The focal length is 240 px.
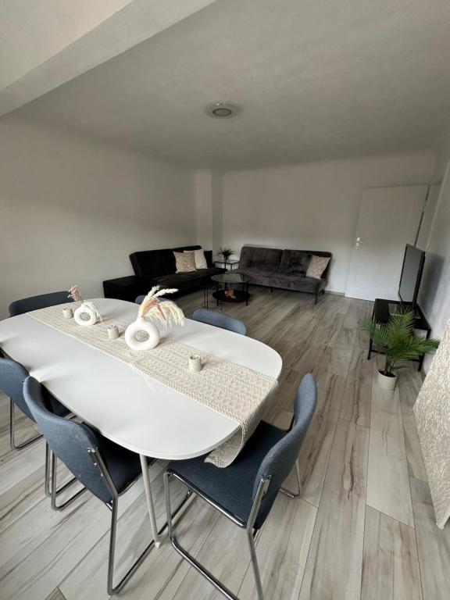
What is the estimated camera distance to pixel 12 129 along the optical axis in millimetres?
2650

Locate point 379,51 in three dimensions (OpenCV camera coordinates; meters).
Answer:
(1.03, -1.65, 1.61)

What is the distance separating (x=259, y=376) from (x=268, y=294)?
378 cm

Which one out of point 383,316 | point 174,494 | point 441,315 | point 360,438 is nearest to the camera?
point 174,494

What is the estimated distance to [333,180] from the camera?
4.51 meters

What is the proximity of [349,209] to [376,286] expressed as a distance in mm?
1499

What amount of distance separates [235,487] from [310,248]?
188 inches

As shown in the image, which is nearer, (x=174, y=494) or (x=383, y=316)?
(x=174, y=494)

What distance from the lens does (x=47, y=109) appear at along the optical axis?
252 centimetres

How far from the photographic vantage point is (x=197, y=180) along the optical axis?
537 centimetres

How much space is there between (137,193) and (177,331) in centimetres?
350

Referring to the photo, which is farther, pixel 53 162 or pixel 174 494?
pixel 53 162

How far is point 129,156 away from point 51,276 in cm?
226

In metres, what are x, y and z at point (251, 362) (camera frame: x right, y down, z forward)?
(0.14, 0.32, 1.23)

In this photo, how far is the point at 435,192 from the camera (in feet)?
11.7

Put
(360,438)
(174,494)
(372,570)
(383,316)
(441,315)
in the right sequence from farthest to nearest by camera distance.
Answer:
(383,316)
(441,315)
(360,438)
(174,494)
(372,570)

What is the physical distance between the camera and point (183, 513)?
48.1 inches

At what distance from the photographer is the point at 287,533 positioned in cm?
114

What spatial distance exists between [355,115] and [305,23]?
1.47 meters

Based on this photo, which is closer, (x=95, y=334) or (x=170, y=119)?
(x=95, y=334)

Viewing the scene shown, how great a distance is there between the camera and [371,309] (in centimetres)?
407

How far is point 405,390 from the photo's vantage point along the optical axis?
83.9 inches

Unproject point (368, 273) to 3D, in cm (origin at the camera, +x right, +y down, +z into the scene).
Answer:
(265, -48, 448)
